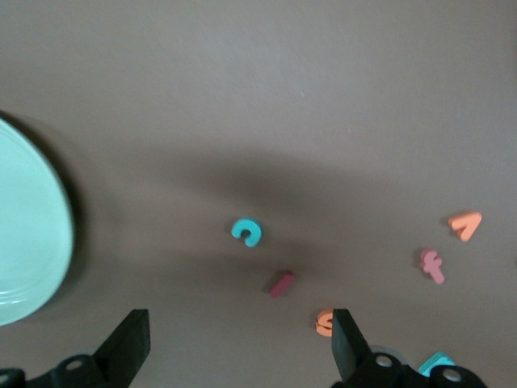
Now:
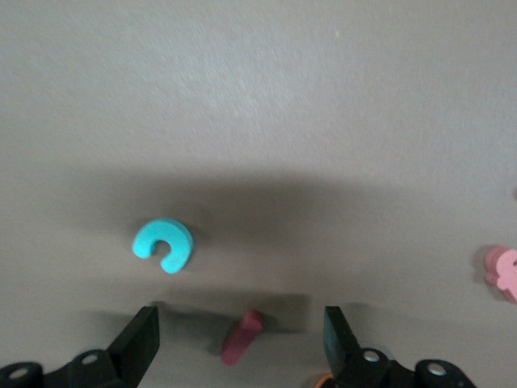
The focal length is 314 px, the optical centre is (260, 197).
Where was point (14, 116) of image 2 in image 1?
[177, 160]
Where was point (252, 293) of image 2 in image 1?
[289, 261]
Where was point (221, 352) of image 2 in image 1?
[269, 291]
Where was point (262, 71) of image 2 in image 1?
[307, 147]
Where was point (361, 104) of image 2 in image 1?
[358, 167]
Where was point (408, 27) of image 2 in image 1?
[387, 129]
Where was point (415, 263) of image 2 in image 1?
[380, 253]
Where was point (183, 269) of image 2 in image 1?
[256, 245]
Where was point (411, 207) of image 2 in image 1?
[380, 223]
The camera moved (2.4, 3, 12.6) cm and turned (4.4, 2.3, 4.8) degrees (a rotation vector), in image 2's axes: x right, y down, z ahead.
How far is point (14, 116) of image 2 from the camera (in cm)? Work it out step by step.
Same point in image 1: (177, 160)
Lens distortion: small
Without the rotation = (177, 160) rotated by (-4.4, -2.3, -4.8) degrees = (162, 192)
Disparity in x = 162 - 14 = 148 px
Pixels from centre = 162 - 260 = -98 px
Depth = (focal length × move right - pixels from centre × move ahead) / disparity = (314 × 2.4 - (-98) × 12.6) / 148 = (753.6 - (-1234.8)) / 148 = 1988.4 / 148 = 13.4 cm
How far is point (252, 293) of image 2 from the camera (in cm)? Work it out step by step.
Same point in image 1: (289, 261)
Lens distortion: small
Without the rotation = (289, 261) rotated by (-4.4, -2.3, -4.8) degrees = (283, 284)
Disparity in x = 283 - 252 = 31 px
Pixels from centre = 283 - 260 = 23 px
Depth = (focal length × move right - pixels from centre × move ahead) / disparity = (314 × 2.4 - 23 × 12.6) / 31 = (753.6 - 289.8) / 31 = 463.8 / 31 = 15.0 cm
